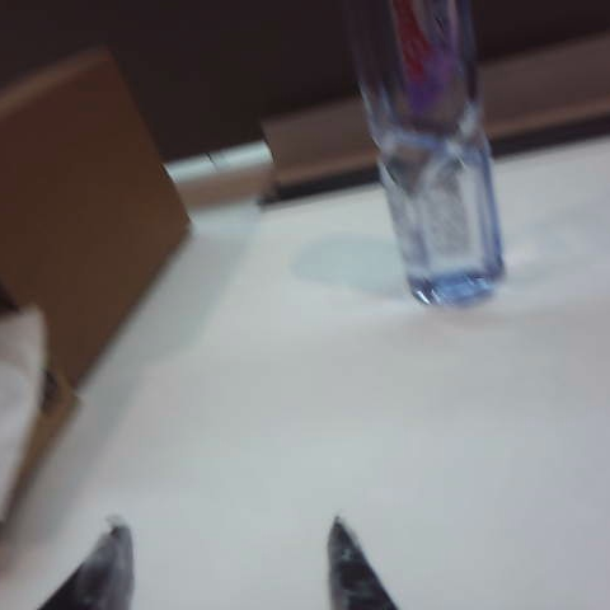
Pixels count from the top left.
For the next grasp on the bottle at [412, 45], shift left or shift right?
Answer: Right
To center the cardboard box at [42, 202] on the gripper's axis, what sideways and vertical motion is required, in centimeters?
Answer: Left by 16.8 cm, down by 6.9 cm
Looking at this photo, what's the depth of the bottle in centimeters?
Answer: 28.0 cm
